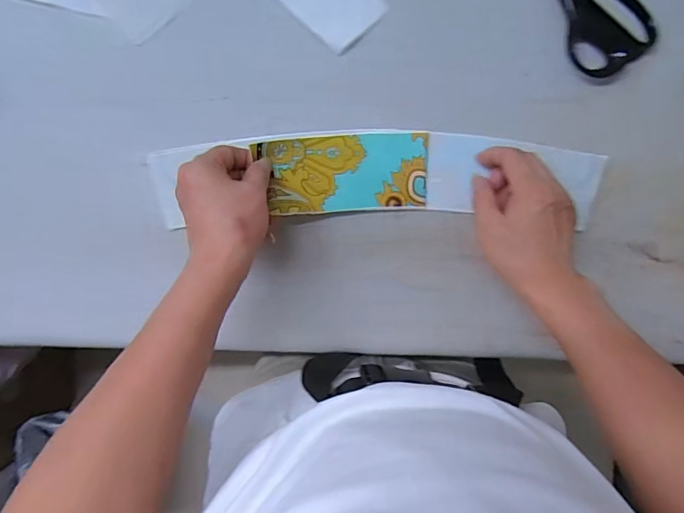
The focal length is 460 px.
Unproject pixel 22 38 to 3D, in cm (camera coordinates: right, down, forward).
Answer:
(-29.5, -20.1, 43.0)

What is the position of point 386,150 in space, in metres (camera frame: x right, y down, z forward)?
(0.042, -0.101, 0.434)

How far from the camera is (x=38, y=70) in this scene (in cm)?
43.5

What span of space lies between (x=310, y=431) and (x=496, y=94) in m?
0.37

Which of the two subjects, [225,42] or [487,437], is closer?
[487,437]

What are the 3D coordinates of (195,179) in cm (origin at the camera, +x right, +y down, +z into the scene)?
(-11.2, -5.9, 35.3)

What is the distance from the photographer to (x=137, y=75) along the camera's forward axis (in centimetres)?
44.1

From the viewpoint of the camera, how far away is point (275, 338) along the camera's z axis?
1.458 ft

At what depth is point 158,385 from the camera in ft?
0.95

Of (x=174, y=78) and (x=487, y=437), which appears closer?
(x=487, y=437)

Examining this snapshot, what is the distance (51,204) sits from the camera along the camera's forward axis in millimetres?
461

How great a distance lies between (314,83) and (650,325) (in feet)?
1.34

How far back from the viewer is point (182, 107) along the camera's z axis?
1.472ft

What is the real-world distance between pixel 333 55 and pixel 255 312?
0.843ft

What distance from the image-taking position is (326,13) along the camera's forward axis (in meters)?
0.43

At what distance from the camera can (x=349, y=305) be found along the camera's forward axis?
1.494ft

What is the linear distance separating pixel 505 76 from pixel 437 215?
15.6 cm

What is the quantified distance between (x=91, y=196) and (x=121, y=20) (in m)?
0.17

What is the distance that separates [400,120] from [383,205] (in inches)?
3.79

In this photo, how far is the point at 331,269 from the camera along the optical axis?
45.3cm
